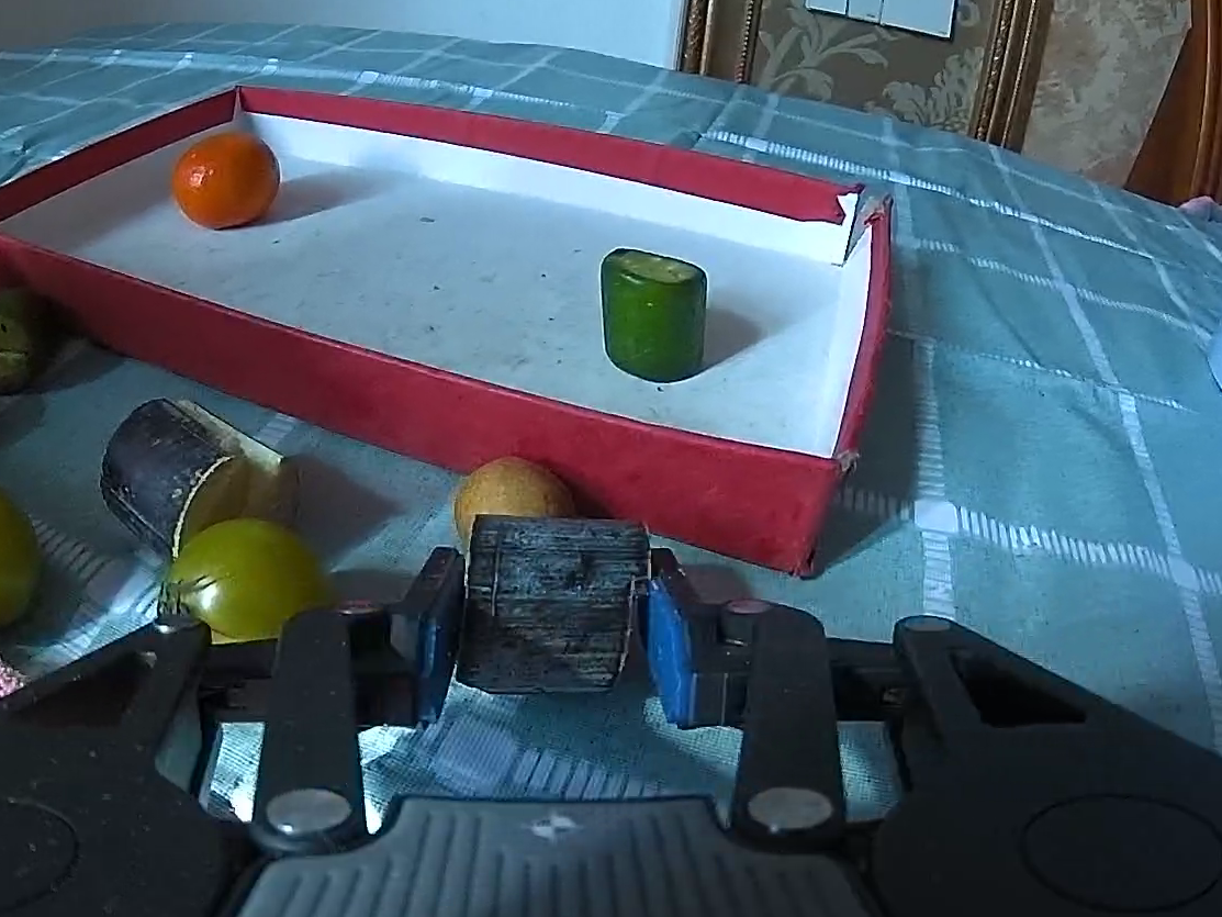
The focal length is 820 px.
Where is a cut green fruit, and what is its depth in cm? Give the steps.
Pixel: (653, 298)
Edges: (653, 254), (653, 381)
Size in pixels = 381 - 254 = 127 px
Actual size ≈ 3.8 cm
Distance from the camera = focal length · actual size / size in pixels = 820 · 3.8 / 127 = 24.5 cm
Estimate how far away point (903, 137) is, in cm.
53.7
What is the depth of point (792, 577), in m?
0.19
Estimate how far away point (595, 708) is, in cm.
15.2
